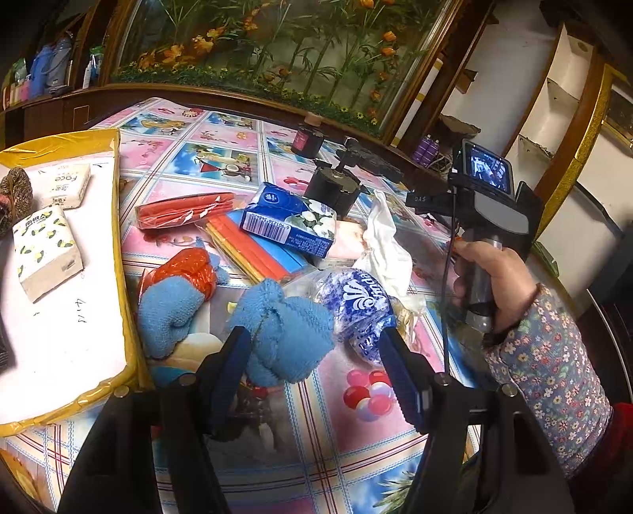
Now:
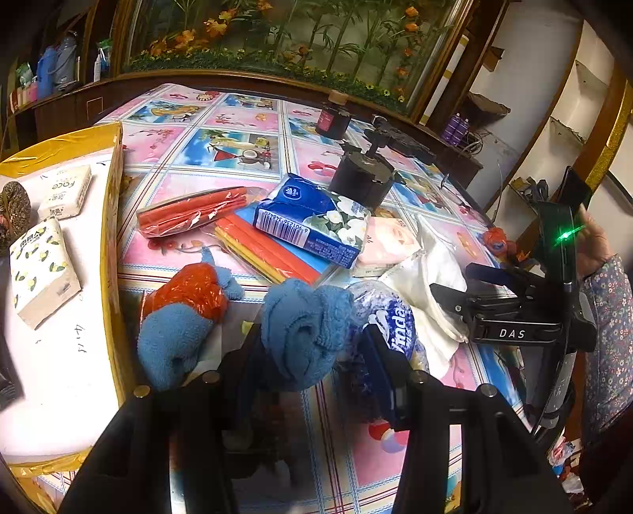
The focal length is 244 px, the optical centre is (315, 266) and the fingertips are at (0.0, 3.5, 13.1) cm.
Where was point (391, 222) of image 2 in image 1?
[354, 226]
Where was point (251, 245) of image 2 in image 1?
[237, 243]
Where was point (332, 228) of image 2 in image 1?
[309, 224]
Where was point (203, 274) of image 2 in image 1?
[199, 254]
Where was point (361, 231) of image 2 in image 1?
[332, 227]
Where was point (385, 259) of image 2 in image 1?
[347, 255]
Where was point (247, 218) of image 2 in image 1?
[235, 219]
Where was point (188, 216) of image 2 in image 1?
[182, 213]
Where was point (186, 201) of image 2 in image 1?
[182, 200]
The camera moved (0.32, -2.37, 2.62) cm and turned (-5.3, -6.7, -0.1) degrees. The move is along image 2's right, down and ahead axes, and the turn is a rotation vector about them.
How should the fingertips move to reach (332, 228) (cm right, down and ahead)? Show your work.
Match in image 1: (309, 224)
Lens distortion: small
Without the rotation = (309, 224) rotated by (5.3, 6.7, 0.1) degrees = (338, 200)
Parallax in y = 200 − 228 = -28 px
Pixels from centre = 200 − 266 = -66 px
Depth = (focal length × move down − pixels from centre × move ahead) ÷ parallax = (244 × (-2.37) − (-66) × 2.62) ÷ (-28) = (-578.28 − (-172.92)) ÷ (-28) = -405.36 ÷ (-28) = 14.5 cm
Right of the camera = (x − centre x) × depth ÷ focal length = (332 − 315) × 14.5 ÷ 244 = 1.0 cm
Down from the camera = (y − centre y) × depth ÷ focal length = (228 − 266) × 14.5 ÷ 244 = -2.3 cm
From the fingertips = (right, down, depth) − fingertips = (1.0, -2.3, 14.5) − (0.0, 3.5, 13.1) = (1.0, -5.8, 1.4) cm
If I closed now, would that point be between the fingertips? no
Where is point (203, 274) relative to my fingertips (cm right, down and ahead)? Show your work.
Match in image 1: (199, 254)
Lens distortion: small
Without the rotation = (199, 254) rotated by (5.3, 6.7, 0.1) degrees = (232, 232)
Parallax in y = 232 − 274 = -42 px
Pixels from centre = 232 − 266 = -34 px
Depth = (focal length × move down − pixels from centre × move ahead) ÷ parallax = (244 × (-2.37) − (-34) × 2.62) ÷ (-42) = (-578.28 − (-89.08)) ÷ (-42) = -489.2 ÷ (-42) = 11.6 cm
Right of the camera ≈ -5.7 cm
Down from the camera ≈ 0.4 cm
From the fingertips = (right, down, depth) − fingertips = (-5.7, 0.4, 11.6) − (0.0, 3.5, 13.1) = (-5.7, -3.1, -1.5) cm
If I closed now, would that point be between the fingertips? no
